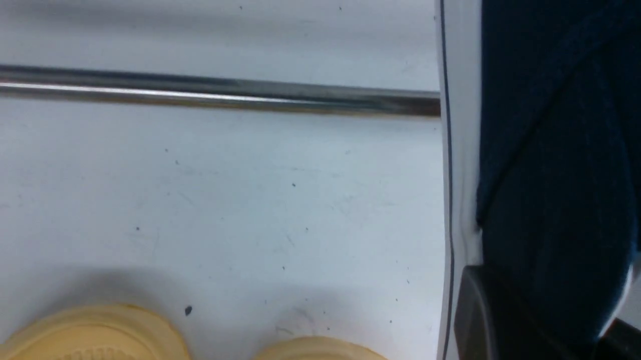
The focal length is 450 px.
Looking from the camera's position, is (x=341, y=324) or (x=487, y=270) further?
(x=341, y=324)

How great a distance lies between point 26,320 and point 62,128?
0.09m

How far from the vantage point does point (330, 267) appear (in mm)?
228

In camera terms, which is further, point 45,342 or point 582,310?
point 45,342

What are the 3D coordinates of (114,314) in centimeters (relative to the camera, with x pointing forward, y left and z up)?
(19.9, 9.1, -5.7)

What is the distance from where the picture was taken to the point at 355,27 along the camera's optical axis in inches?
9.94

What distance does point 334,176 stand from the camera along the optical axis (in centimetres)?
23.7

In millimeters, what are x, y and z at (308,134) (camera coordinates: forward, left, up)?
(240, 8, 27)

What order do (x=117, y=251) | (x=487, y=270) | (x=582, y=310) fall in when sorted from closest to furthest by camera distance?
(x=582, y=310)
(x=487, y=270)
(x=117, y=251)

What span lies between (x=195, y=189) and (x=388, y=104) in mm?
112

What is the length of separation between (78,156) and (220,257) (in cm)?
8.7

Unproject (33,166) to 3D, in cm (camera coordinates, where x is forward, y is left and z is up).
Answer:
(22.5, 14.3, 0.9)

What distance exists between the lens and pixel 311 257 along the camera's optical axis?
0.23m

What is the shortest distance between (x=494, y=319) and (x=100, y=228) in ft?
0.64

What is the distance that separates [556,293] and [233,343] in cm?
16.4

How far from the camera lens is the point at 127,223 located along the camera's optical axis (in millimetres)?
224

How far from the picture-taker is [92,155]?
0.749 ft

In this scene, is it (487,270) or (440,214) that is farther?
(440,214)

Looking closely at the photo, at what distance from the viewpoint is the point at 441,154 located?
9.60 inches

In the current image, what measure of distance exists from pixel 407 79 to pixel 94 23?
170 millimetres

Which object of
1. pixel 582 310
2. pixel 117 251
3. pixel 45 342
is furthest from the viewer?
pixel 117 251

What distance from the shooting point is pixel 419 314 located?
0.747 ft

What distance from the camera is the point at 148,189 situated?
0.747 ft
